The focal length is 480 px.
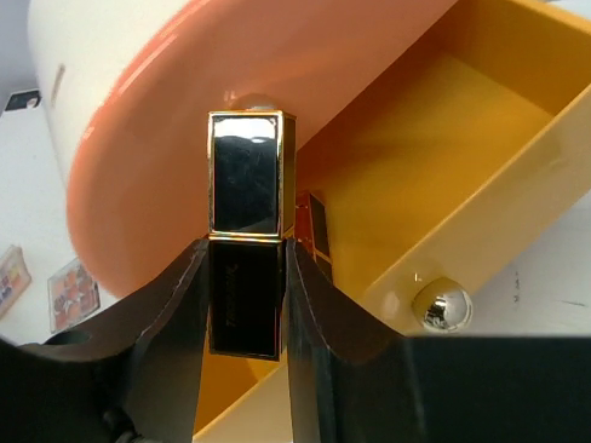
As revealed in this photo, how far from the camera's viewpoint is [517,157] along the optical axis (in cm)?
16.0

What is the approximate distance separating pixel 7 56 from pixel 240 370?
0.67 m

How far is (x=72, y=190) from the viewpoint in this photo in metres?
0.17

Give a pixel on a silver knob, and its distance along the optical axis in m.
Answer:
[441, 306], 0.187 m

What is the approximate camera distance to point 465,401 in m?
0.03

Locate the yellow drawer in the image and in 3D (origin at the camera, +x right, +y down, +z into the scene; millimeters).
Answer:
(463, 145), at (87, -39, 249)

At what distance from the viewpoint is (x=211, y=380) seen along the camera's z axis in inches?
8.82

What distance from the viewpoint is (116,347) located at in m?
0.07

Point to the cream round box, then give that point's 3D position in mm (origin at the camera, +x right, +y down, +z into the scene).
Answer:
[184,0], at (-35, -70, 145)

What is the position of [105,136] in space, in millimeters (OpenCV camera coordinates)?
(-67, -30, 163)

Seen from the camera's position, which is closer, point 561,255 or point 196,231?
point 196,231

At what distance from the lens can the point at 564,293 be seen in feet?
0.96

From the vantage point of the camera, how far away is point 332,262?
10.22 inches

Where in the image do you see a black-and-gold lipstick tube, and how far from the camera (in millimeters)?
(245, 176), 136 millimeters

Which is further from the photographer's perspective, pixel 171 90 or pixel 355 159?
pixel 355 159

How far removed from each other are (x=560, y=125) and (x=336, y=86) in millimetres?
79

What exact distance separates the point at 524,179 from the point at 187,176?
0.13m

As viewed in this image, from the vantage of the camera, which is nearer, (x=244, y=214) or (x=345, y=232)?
(x=244, y=214)

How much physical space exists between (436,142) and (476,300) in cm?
11.9

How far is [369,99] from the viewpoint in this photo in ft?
0.94

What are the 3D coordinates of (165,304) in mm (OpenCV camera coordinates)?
(-26, 16, 93)
